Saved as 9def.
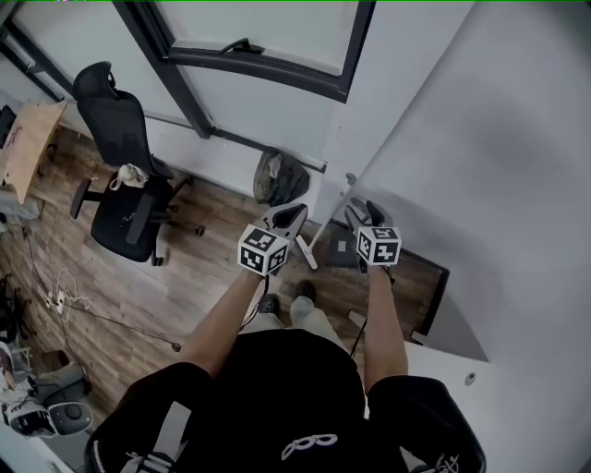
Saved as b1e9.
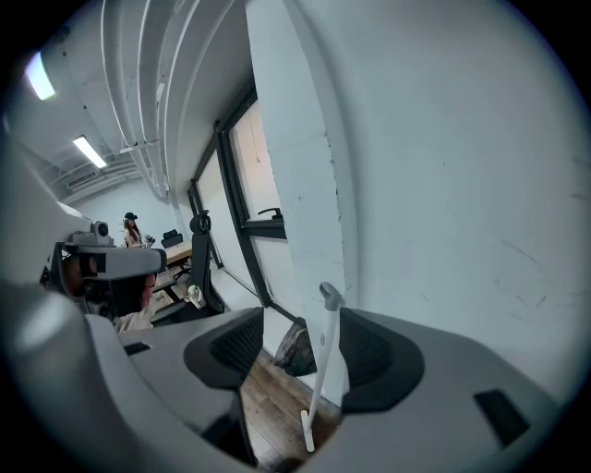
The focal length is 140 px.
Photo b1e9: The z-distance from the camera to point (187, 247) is 1.71 m.
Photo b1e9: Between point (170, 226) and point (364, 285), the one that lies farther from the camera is point (170, 226).
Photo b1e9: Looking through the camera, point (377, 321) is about 0.06 m away.
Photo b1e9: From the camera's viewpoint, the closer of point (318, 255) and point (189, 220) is point (318, 255).
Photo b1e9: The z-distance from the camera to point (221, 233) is 1.74 m.
